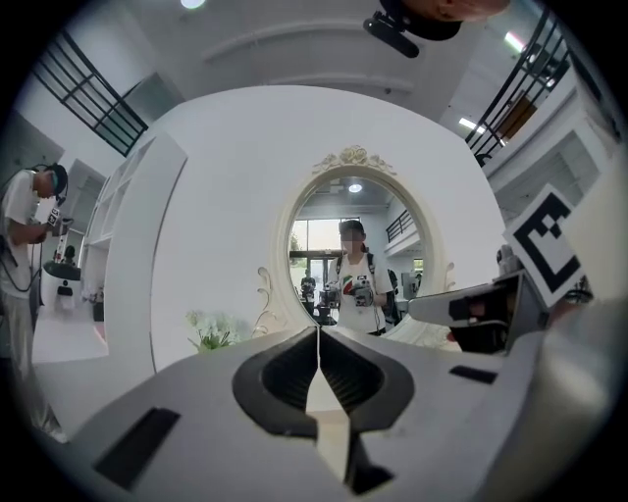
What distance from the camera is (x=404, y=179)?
445mm

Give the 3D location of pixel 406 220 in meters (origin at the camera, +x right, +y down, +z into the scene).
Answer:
(0.323, -0.111, 0.465)

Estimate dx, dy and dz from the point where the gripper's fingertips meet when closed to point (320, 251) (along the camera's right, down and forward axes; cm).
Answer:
(1.0, -5.4, 34.6)

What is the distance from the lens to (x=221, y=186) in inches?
21.28

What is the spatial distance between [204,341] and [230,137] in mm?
953

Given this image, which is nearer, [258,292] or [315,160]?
[258,292]

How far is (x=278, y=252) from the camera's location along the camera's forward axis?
429mm

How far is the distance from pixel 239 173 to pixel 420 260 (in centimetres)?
76.1

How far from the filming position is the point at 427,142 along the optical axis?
0.499 meters

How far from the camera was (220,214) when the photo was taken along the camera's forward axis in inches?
19.80

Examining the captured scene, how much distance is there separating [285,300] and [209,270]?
301mm

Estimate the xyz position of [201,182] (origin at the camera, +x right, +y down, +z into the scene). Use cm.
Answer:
(-54.9, -33.5, 57.8)

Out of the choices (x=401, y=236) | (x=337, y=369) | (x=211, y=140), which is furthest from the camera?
(x=211, y=140)

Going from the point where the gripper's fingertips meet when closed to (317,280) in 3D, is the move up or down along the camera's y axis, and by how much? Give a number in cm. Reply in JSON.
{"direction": "down", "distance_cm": 3.4}

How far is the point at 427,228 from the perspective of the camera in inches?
16.16

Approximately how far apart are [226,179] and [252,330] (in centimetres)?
60.1

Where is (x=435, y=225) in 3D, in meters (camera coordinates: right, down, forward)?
(0.396, -0.088, 0.404)

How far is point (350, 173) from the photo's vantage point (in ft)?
1.613

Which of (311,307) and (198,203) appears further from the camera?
(198,203)

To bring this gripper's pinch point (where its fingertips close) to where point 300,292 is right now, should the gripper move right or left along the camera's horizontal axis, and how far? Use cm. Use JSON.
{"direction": "left", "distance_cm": 4.9}

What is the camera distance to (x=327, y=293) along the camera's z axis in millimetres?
425

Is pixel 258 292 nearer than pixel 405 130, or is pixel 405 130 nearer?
pixel 258 292

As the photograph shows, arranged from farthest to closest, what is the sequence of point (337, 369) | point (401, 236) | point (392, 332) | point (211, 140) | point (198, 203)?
1. point (211, 140)
2. point (198, 203)
3. point (401, 236)
4. point (392, 332)
5. point (337, 369)

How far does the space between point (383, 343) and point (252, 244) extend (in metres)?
0.451

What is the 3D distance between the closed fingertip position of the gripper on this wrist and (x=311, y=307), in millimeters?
321

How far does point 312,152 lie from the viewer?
508mm

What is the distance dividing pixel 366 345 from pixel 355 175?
55.3 cm
